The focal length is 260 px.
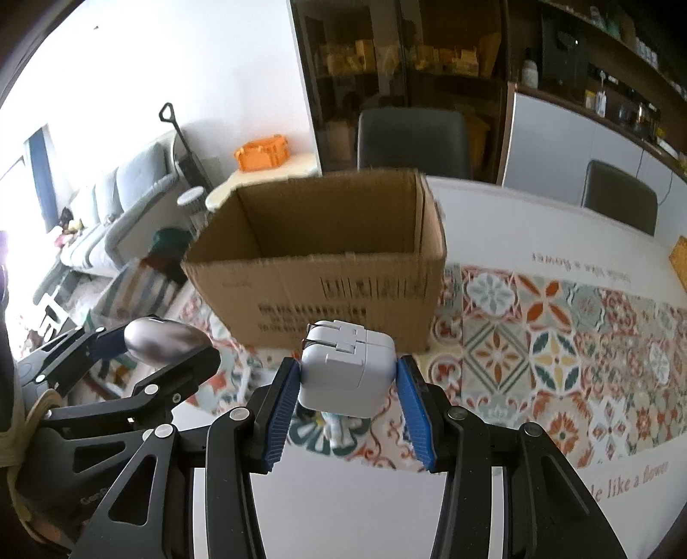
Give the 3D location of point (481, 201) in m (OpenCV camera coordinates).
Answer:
(0.287, -0.204, 0.492)

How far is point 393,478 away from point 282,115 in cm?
172.6

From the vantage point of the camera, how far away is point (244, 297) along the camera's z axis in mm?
236

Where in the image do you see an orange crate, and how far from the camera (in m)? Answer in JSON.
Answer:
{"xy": [262, 153], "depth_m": 1.292}

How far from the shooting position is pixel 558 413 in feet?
0.70

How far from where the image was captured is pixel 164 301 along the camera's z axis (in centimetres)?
45.6

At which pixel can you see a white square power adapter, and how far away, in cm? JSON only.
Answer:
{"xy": [346, 370], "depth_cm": 11.0}

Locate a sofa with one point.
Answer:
[112,207]

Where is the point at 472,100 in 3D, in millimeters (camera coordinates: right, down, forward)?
(542, -850, 825)

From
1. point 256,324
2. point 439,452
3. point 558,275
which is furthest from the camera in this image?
point 558,275

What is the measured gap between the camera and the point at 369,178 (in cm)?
28.1

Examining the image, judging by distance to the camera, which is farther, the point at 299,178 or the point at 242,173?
the point at 242,173

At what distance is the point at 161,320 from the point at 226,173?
2.00 m

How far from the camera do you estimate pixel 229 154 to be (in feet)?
5.12

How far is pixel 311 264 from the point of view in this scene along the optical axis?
0.631 ft

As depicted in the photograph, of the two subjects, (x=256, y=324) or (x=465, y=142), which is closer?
(x=256, y=324)

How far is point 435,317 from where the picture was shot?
0.32m

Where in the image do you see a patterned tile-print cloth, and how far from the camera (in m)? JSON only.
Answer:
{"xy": [558, 344], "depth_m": 0.267}

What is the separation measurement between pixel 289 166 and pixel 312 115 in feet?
1.35

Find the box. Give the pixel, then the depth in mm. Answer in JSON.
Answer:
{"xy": [326, 267], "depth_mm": 193}

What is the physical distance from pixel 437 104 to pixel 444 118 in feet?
1.03

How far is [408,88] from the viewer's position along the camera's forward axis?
85.4 cm
